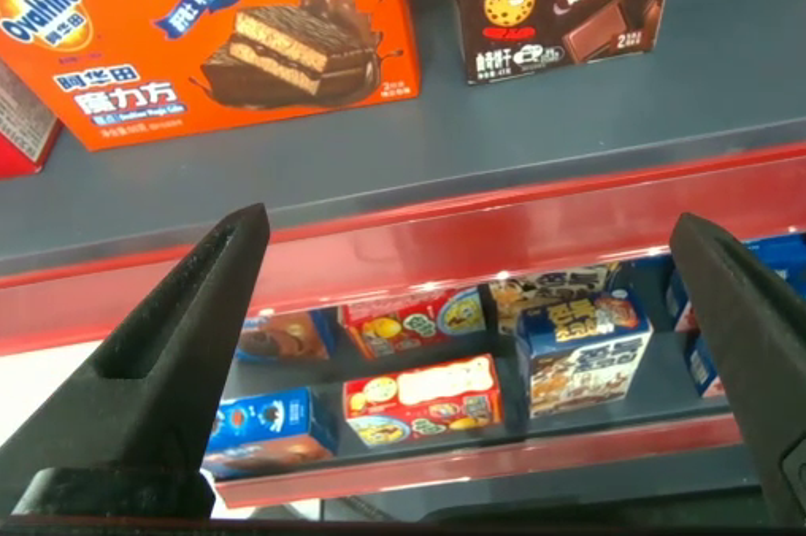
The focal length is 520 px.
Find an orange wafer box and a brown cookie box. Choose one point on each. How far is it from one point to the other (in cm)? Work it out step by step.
Orange wafer box: pixel (222, 45), depth ≈ 21.9 cm
Brown cookie box: pixel (564, 19), depth ≈ 22.4 cm
Difference in the image plane ≈ 14.7 cm
Depth difference = 22.4 − 21.9 = 0.5 cm
Distance = √(difference in the image plane² + depth difference²) = √(14.7² + 0.5²) = 14.7 cm
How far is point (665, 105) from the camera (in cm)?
22.6
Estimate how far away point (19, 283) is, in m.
0.227
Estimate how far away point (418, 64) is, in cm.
23.7
